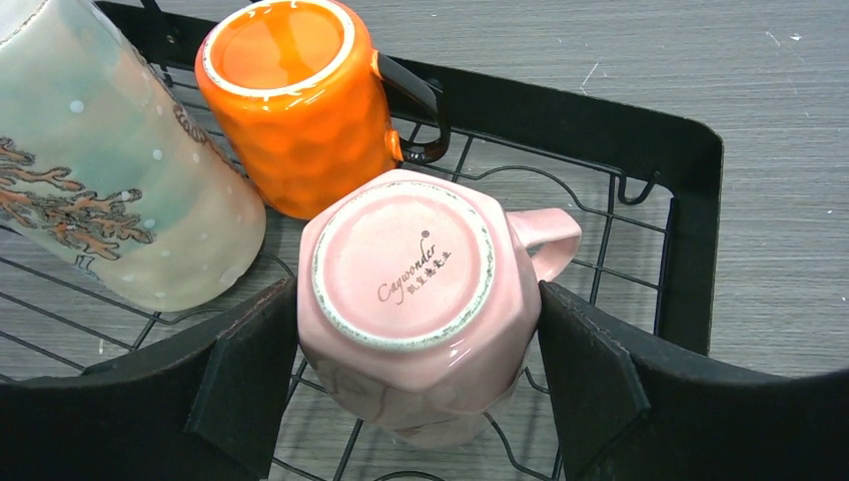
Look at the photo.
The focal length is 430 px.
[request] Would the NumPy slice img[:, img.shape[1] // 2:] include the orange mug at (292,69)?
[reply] no
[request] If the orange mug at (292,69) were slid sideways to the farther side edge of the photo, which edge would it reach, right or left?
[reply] right
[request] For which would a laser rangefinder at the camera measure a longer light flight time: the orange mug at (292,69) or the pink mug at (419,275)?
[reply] the orange mug
